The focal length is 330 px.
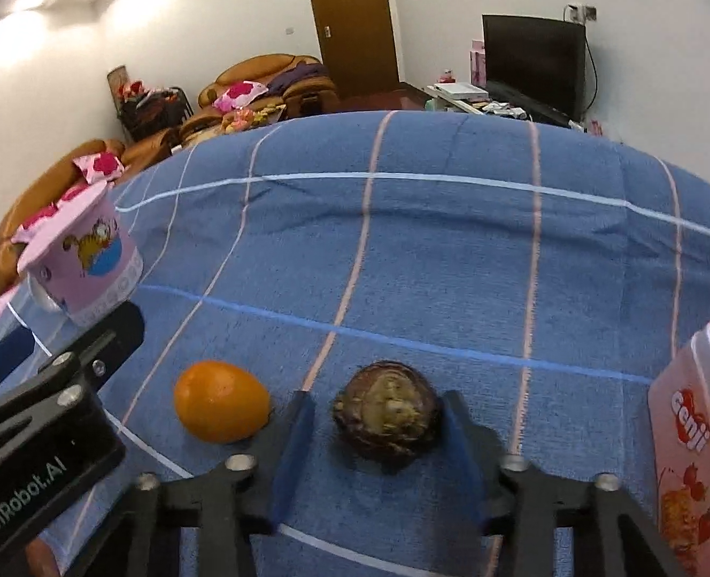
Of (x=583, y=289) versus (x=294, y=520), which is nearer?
(x=294, y=520)

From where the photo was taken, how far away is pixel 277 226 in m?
0.202

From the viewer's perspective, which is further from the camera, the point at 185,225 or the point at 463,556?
the point at 185,225

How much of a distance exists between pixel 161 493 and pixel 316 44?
14.050 feet

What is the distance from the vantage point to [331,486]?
106mm

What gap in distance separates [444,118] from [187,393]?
0.636 feet

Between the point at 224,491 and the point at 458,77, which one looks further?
the point at 458,77

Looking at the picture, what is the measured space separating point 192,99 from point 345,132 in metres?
4.282

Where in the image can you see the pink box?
(691, 460)

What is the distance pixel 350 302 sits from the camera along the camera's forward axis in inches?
6.45

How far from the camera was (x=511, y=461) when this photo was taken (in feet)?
0.227

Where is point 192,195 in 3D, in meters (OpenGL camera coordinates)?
(-0.133, 0.078, -0.239)

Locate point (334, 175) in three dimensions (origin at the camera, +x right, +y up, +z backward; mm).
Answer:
(-12, 67, -187)

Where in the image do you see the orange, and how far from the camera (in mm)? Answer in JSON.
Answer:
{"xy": [220, 400], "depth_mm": 111}

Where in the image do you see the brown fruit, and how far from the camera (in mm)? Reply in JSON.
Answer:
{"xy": [386, 414], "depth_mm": 102}

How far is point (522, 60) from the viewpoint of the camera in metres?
1.148

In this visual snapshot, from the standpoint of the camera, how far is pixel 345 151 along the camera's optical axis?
18.6 centimetres

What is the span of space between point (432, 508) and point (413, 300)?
0.095 m

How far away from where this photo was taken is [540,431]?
0.104 metres

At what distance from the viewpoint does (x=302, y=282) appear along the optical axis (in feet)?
0.581
